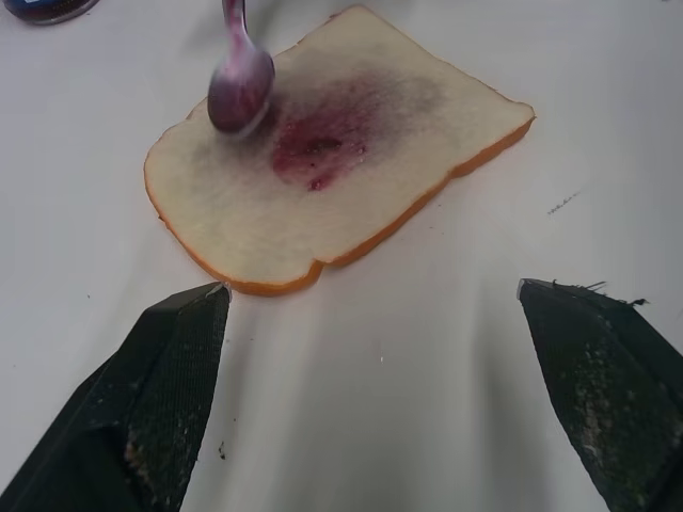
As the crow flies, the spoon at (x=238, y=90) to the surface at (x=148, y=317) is 116 mm.
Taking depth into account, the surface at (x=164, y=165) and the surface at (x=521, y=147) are 140 mm apart.
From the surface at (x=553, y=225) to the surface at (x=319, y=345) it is 90 mm.
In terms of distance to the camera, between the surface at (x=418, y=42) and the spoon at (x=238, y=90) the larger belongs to the surface at (x=418, y=42).
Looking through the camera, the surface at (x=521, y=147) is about 162 mm away.
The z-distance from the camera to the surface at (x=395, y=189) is 149 mm.
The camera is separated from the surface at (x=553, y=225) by 145 mm.
